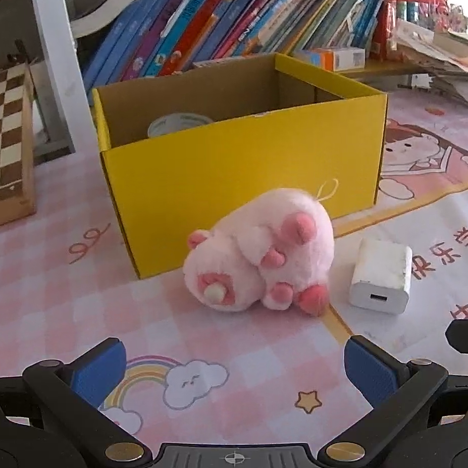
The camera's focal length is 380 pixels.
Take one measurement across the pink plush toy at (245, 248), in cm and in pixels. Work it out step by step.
Physical size ≈ 10.1 cm
Edges: (190, 245), (333, 254)
Apparent size = √((333 - 190)² + (254 - 245)²) = 143 px
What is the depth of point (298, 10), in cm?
60.9
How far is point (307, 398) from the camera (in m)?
0.218
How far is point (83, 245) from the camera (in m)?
0.354
